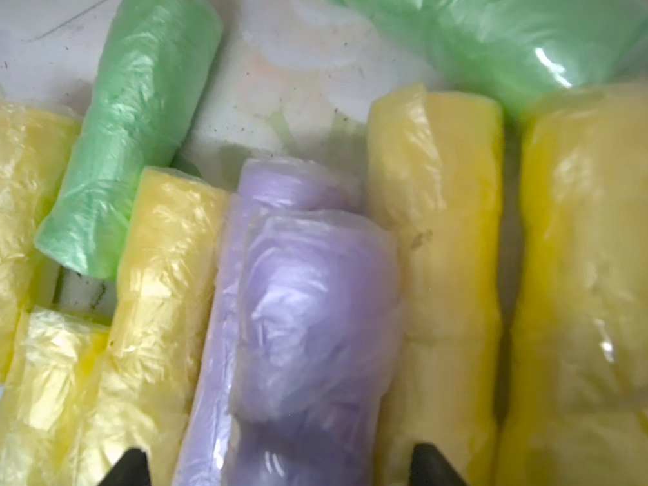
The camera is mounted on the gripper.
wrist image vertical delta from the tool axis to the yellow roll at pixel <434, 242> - Up: 3.5 cm.
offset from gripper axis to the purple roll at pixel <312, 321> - Right: 0.7 cm, up: 2.8 cm.
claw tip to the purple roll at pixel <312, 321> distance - 3.1 cm.
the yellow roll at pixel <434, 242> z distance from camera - 10.7 cm.
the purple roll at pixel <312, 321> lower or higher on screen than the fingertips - Higher.
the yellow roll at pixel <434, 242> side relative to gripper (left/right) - Right.
